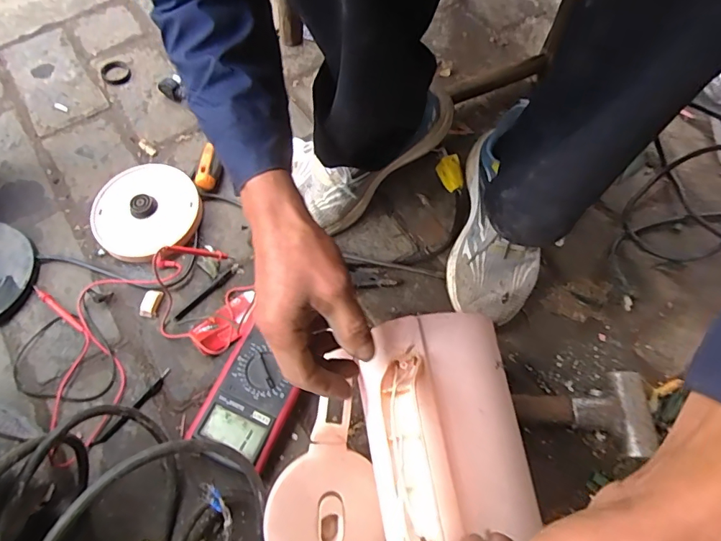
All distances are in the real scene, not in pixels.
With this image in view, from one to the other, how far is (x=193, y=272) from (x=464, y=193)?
383 millimetres

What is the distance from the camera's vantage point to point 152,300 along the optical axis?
544 mm

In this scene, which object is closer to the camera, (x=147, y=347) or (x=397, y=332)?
(x=397, y=332)

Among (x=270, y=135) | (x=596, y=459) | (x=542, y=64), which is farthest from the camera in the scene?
(x=542, y=64)

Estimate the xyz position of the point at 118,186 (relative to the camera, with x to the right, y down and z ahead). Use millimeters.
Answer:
(-345, -119, 612)

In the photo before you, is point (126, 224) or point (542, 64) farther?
point (542, 64)

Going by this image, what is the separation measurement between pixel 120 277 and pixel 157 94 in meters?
0.33

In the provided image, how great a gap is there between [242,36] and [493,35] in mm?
639

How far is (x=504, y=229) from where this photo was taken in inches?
18.76

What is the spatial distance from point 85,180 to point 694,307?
85.1 cm

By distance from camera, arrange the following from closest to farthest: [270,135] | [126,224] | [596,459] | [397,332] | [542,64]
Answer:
[270,135], [397,332], [596,459], [126,224], [542,64]

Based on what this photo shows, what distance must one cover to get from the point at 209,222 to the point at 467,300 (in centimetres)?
35.6

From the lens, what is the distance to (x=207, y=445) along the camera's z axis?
384mm

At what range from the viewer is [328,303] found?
1.030ft

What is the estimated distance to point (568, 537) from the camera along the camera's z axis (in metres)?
0.21

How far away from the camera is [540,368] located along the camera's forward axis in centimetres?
56.9

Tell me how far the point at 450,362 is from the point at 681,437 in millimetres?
188

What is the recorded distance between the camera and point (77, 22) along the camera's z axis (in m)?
0.77

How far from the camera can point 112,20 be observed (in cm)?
77.1

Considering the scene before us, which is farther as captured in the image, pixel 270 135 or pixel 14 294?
pixel 14 294

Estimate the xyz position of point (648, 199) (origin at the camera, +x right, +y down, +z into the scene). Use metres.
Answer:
(0.416, -0.103, 0.702)

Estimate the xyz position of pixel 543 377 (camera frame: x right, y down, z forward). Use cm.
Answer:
(21.6, 12.8, 56.3)

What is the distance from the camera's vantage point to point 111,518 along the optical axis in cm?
45.0
